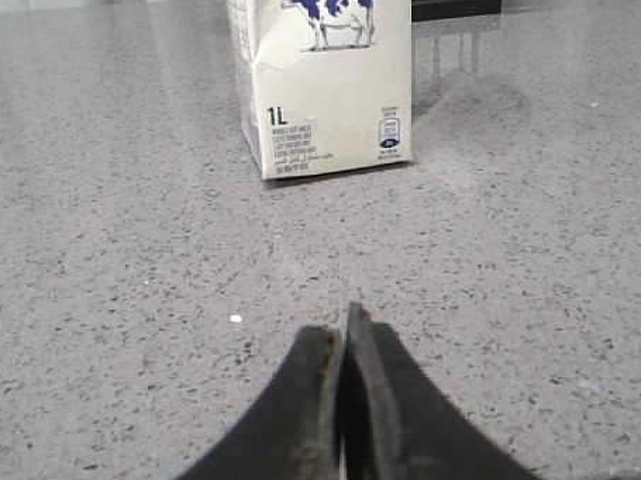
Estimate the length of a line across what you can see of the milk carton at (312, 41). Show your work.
Real size ≈ 7.7 cm
Edges: (234, 41), (409, 41)
Size in pixels = 409 − 234 = 175 px
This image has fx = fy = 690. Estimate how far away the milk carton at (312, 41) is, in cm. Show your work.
Depth = focal length × real size ÷ size in pixels = 690 × 7.7 ÷ 175 = 30.4 cm
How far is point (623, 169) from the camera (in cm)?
31.6
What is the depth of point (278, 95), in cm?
30.1
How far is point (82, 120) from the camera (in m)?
0.422
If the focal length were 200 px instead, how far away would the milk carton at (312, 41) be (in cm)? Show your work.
Depth = focal length × real size ÷ size in pixels = 200 × 7.7 ÷ 175 = 8.8 cm
